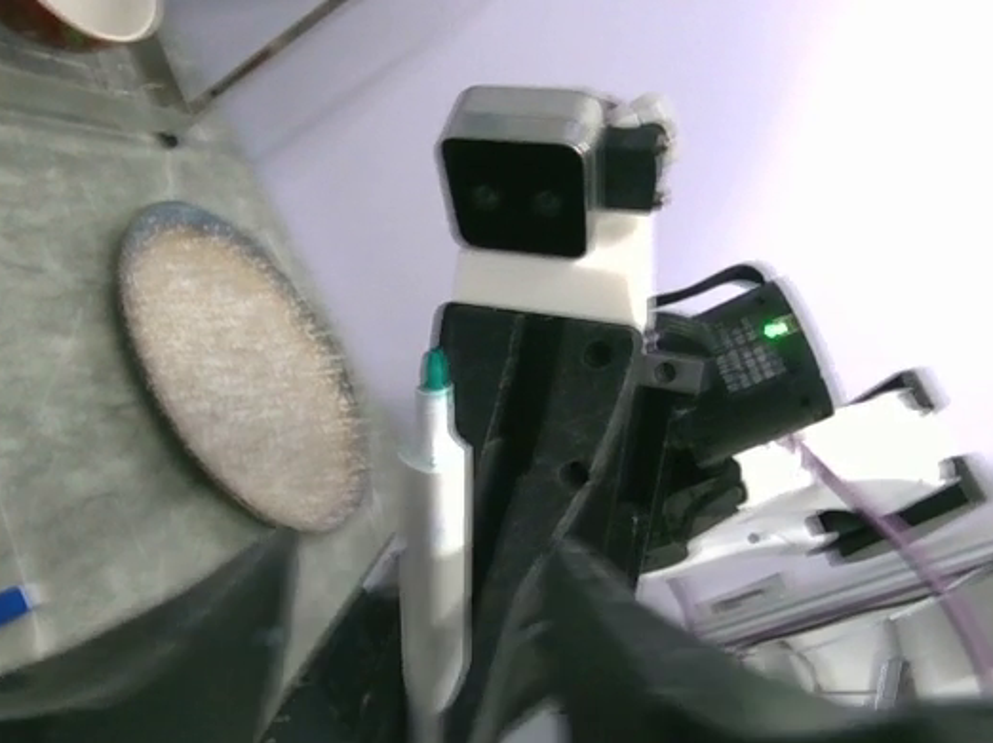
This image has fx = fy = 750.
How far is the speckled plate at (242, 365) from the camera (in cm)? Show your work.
True size ≈ 26.5 cm
Edges: (129, 228), (354, 509)
Size in the image = √((354 - 129)² + (509 - 228)²) = 360 px
Depth = focal length · true size / size in the image = 750 · 26.5 / 360 = 55.2 cm
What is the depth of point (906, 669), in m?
0.667
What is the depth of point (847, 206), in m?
0.690
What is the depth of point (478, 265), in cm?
22.6
